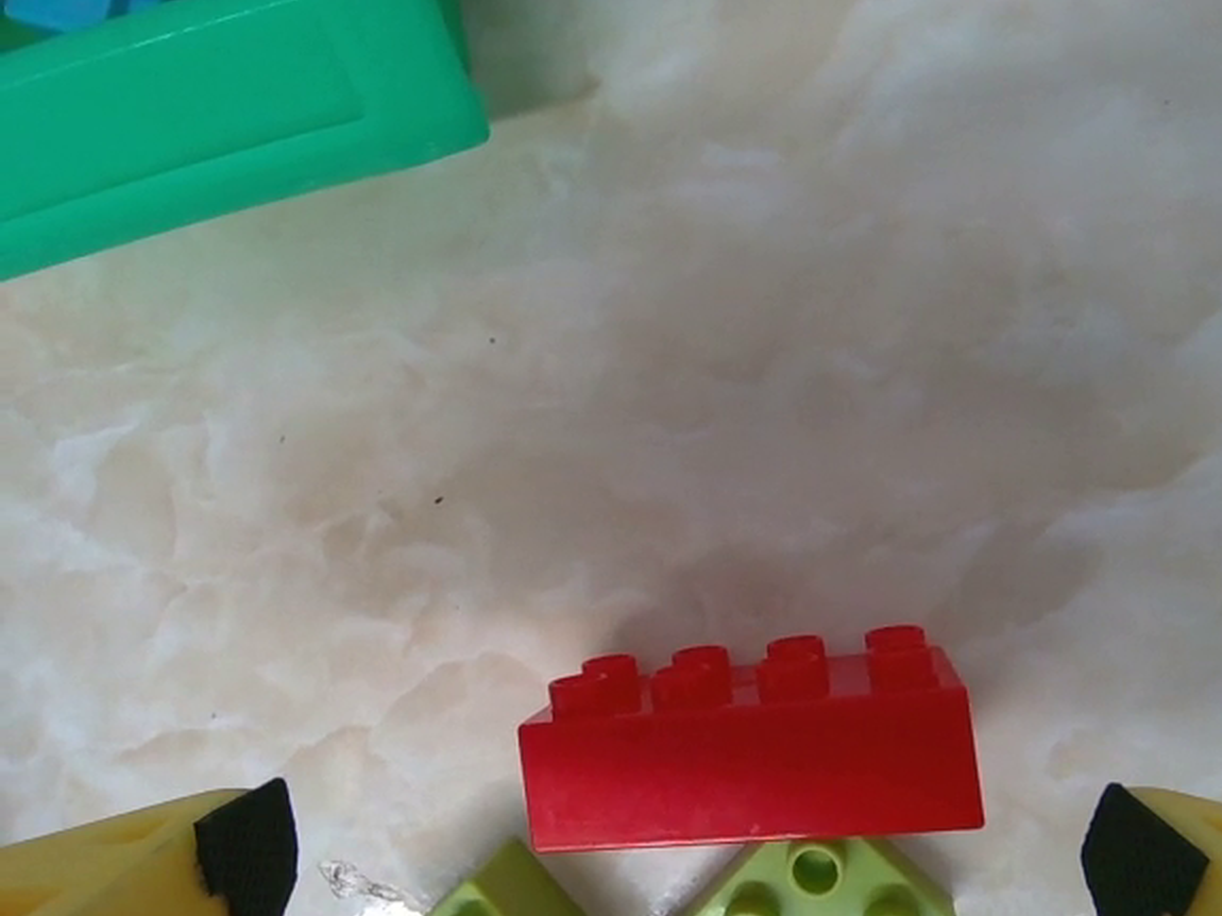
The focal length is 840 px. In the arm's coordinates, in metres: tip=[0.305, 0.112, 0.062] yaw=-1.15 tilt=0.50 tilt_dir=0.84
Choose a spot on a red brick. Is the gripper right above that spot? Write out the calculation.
Red brick: at (755, 744)
Where the gripper would land: (722, 771)
Error right in the image ≈ 0.005 m
Error up in the image ≈ 0.003 m
Image right, in the arm's axes = (cos(yaw), sin(yaw)) = (cos(-1.15), sin(-1.15)) = (0.408, -0.913)
Image up, in the arm's axes = (-sin(yaw), cos(yaw)) = (0.913, 0.408)
Move = error right × image right + error up × image up = 0.005 × (0.408, -0.913) + 0.003 × (0.913, 0.408) = (0.005, -0.003) m
New position = tip + move = (0.305, 0.112) + (0.005, -0.003) = (0.310, 0.109) m
Length of the move = √(0.005² + (-0.003)²) = 0.006 m
Lined up (within 0.02 m)? 0.006 < 0.02, so yes
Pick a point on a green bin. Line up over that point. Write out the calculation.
Green bin: at (213, 103)
Where the gripper would land: (722, 771)
Error right in the image ≈ -0.074 m
Error up in the image ≈ 0.098 m
Image right, in the arm's axes = (cos(yaw), sin(yaw)) = (cos(-1.15), sin(-1.15)) = (0.408, -0.913)
Image up, in the arm's axes = (-sin(yaw), cos(yaw)) = (0.913, 0.408)
Move = error right × image right + error up × image up = -0.074 × (0.408, -0.913) + 0.098 × (0.913, 0.408) = (0.059, 0.108) m
New position = tip + move = (0.305, 0.112) + (0.059, 0.108) = (0.364, 0.220) m
Length of the move = √(0.059² + 0.108²) = 0.123 m
Lined up to begin with (within 0.02 m)? 0.123 ≥ 0.02, so no
